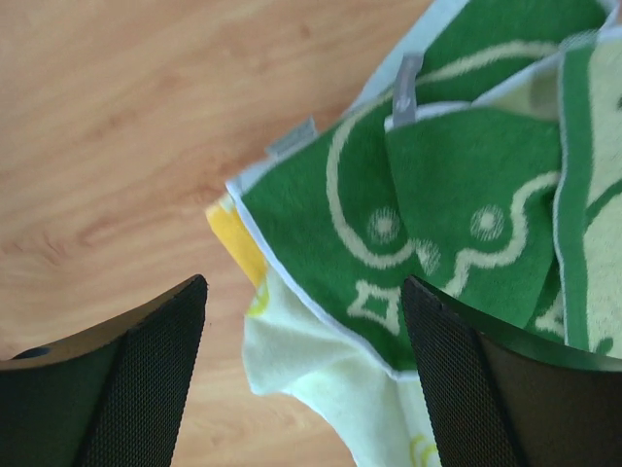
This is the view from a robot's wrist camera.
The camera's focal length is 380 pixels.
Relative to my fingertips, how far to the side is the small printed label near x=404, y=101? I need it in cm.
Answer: I'd say 5.3 centimetres right.
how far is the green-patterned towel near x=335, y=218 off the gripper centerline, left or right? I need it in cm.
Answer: For the green-patterned towel near x=335, y=218: 1.8 centimetres right.
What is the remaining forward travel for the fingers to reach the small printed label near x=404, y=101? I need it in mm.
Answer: 102 millimetres or so.
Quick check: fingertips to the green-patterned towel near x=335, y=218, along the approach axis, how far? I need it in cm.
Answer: 7.1 centimetres forward.
